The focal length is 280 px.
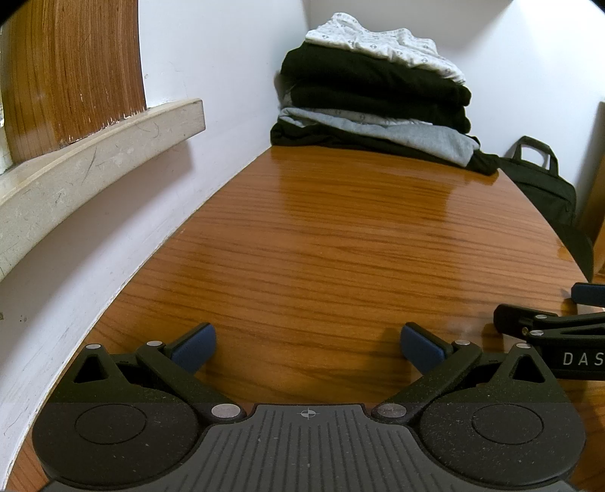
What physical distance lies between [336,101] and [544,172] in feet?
2.061

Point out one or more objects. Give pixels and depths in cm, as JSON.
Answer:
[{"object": "bench", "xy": [340, 235], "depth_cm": 23.9}]

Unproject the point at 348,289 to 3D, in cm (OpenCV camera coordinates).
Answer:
(2.7, 2.1, 18.9)

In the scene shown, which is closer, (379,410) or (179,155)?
(379,410)

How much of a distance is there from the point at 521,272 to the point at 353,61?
0.370m

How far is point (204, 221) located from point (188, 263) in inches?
2.33

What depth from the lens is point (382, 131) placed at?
1.355 ft

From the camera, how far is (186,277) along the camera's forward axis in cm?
19.1

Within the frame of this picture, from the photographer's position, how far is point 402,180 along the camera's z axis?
0.339 metres

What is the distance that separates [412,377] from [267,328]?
0.086 metres

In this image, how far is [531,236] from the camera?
255 millimetres

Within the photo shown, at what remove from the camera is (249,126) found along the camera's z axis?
340 millimetres

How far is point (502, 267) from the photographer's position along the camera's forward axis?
8.27 inches

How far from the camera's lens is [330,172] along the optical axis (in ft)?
1.139

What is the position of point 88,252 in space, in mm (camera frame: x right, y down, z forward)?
(-133, -3, 134)

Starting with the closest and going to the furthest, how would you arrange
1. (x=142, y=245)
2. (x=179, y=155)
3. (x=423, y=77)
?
(x=142, y=245)
(x=179, y=155)
(x=423, y=77)

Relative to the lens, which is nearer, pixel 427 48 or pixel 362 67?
pixel 362 67

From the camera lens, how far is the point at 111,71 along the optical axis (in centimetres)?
10.5
